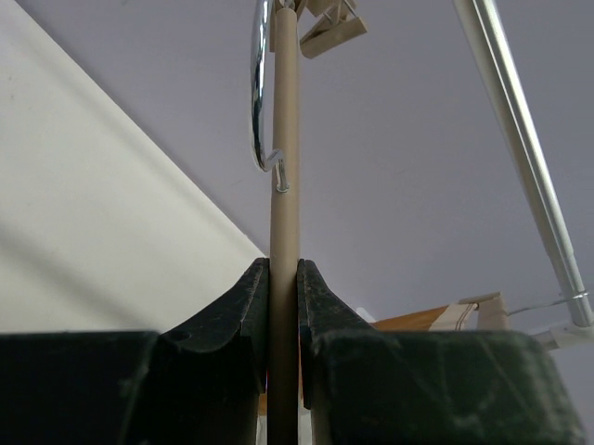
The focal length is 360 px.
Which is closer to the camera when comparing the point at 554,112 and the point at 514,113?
the point at 514,113

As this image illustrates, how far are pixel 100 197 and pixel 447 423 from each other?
1.756ft

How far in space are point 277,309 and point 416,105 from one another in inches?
19.40

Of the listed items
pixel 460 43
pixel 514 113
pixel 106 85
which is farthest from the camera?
pixel 106 85

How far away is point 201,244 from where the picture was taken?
0.615 m

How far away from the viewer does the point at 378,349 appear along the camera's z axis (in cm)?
3.3

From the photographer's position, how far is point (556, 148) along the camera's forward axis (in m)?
0.540

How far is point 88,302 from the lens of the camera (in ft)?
1.353

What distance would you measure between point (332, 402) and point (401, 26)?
1.740 feet

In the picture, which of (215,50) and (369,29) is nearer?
(369,29)

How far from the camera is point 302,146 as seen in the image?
606mm

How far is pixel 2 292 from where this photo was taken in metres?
0.347

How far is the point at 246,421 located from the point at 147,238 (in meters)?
0.488

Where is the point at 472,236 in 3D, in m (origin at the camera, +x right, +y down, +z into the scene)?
(0.322, 0.017, 0.673)

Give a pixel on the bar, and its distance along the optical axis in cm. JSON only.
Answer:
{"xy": [284, 167], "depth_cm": 13.8}

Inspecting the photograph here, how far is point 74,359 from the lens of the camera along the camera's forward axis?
33 millimetres

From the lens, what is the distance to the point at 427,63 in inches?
19.22

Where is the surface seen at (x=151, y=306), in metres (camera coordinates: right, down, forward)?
(-0.197, 0.105, 0.481)
